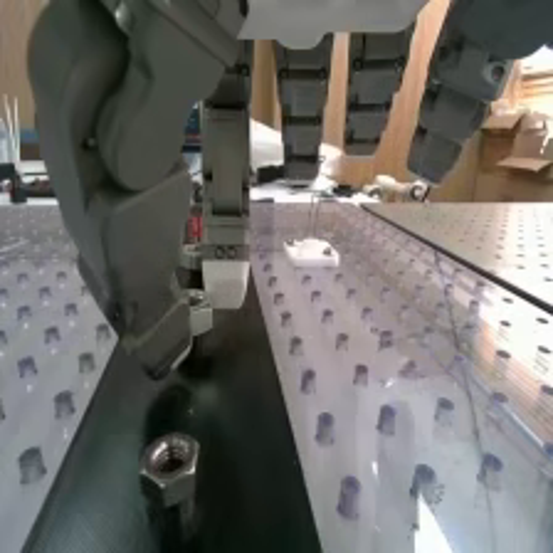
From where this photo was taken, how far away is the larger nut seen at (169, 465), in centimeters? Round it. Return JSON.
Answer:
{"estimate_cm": 8}
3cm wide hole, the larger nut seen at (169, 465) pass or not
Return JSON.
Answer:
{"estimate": true}
